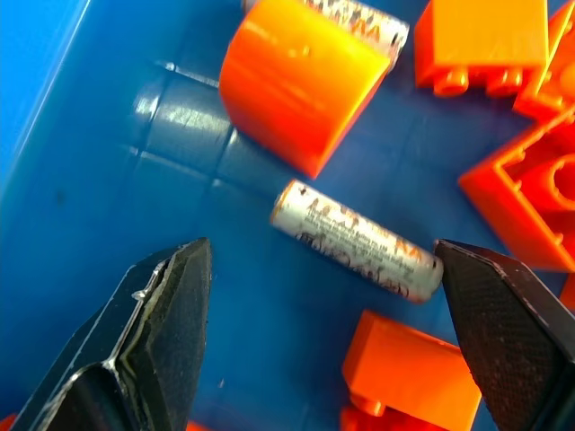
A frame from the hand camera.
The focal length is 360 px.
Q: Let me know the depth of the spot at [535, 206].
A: 9.1 centimetres.
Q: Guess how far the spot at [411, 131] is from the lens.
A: 10.6 centimetres.
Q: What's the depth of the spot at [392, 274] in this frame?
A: 9.3 centimetres.
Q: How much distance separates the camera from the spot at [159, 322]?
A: 6.4 centimetres.
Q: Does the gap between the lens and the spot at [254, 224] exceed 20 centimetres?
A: Nope.
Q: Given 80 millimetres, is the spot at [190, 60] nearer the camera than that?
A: Nope.
